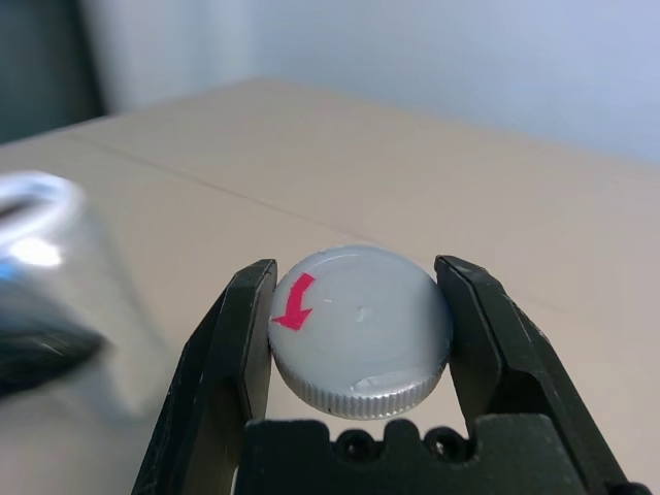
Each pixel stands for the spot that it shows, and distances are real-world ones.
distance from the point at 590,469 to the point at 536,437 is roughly 10 millimeters
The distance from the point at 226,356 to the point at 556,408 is 63 millimeters.
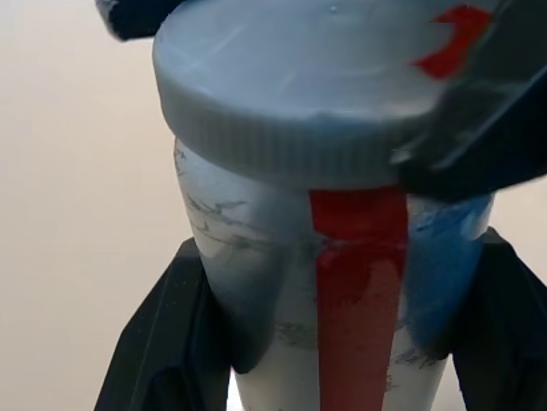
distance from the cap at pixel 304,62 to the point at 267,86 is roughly 6 millimeters
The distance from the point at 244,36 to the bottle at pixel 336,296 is 38 millimeters.
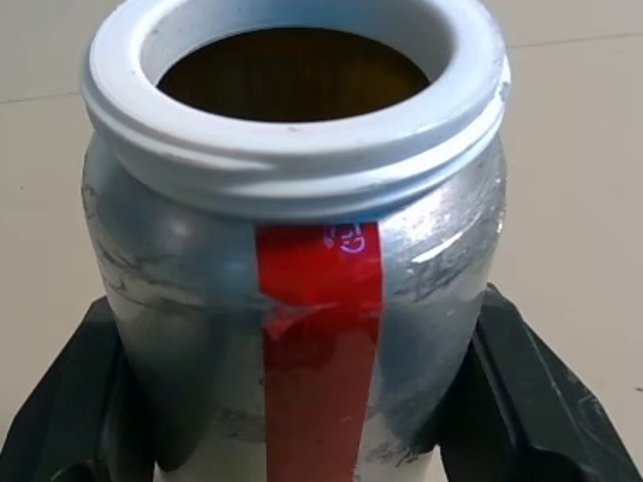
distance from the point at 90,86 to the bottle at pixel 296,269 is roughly 29 millimeters
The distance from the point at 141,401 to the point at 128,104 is 45 millimeters.
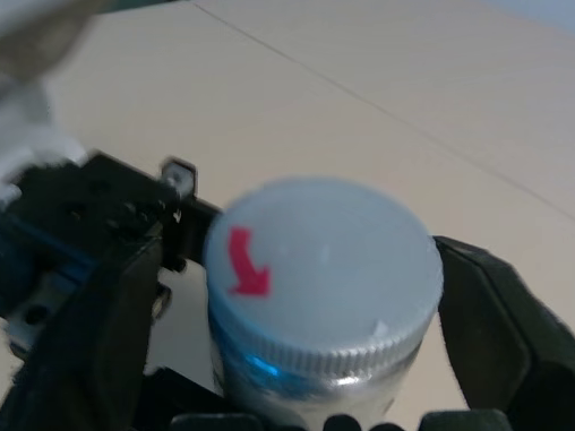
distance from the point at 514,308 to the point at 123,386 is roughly 80 millimeters
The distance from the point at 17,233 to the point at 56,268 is 15 millimeters.
